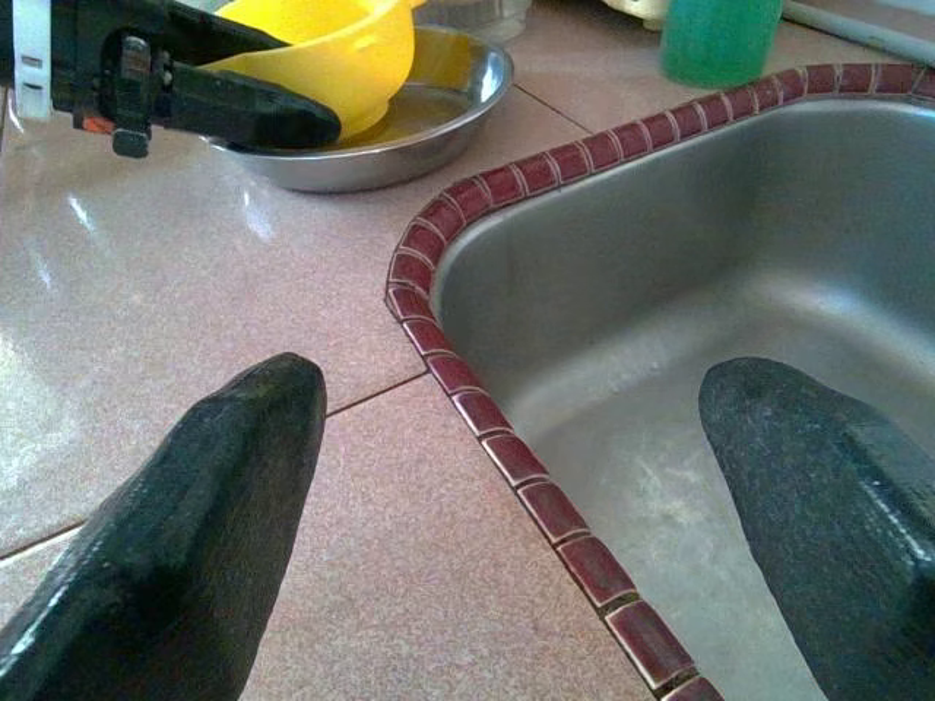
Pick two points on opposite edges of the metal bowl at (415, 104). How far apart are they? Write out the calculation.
Actual span ≈ 13.4 cm
Opposite edges: (274, 182), (507, 54)
Apparent span = √((507 − 274)² + (182 − 54)²) = 266 px
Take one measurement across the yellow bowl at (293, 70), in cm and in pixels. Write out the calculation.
Actual span ≈ 8.2 cm
Opposite edges: (231, 70), (408, 70)
Apparent span = 408 − 231 = 177 px
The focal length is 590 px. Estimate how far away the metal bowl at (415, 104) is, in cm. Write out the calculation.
Distance from the camera = focal length × actual span / apparent span = 590 × 13.4 / 266 = 29.7 cm
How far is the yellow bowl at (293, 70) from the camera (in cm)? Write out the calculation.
Distance from the camera = focal length × actual span / apparent span = 590 × 8.2 / 177 = 27.3 cm
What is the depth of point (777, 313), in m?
0.40
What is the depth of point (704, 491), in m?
0.33
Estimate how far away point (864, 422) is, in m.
0.07
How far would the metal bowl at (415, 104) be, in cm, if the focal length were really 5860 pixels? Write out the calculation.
Distance from the camera = focal length × actual span / apparent span = 5860 × 13.4 / 266 = 295.2 cm
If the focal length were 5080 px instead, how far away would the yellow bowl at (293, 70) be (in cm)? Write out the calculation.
Distance from the camera = focal length × actual span / apparent span = 5080 × 8.2 / 177 = 235.3 cm
